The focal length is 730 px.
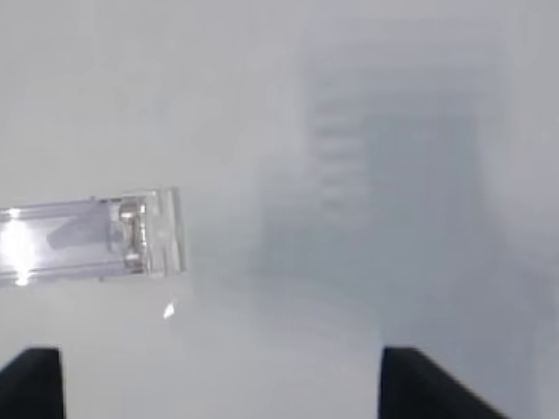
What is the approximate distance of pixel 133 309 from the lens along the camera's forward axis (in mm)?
320

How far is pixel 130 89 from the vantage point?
1.040 feet

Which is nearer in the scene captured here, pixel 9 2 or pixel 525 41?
pixel 9 2

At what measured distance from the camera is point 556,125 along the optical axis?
0.336m

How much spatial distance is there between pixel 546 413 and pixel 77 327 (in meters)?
0.214

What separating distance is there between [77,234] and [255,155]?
8.5cm

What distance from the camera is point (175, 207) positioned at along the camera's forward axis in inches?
12.62

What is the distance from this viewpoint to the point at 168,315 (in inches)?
12.67

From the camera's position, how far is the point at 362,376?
13.05 inches

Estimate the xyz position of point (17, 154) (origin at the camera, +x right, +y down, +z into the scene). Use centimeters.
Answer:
(-11.4, -2.4, 31.3)

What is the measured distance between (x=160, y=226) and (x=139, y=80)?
0.064 meters

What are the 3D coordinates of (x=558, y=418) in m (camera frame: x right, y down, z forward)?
(0.125, 0.095, 0.341)

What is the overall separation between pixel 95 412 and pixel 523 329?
0.195 metres

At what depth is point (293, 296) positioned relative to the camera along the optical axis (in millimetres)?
327

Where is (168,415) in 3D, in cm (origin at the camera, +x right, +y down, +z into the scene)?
(-5.0, 9.2, 32.3)

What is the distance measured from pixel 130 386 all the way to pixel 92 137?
11.1 centimetres

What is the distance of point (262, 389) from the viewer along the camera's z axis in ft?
1.073

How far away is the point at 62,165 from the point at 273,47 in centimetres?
10.5

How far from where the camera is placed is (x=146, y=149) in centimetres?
31.9
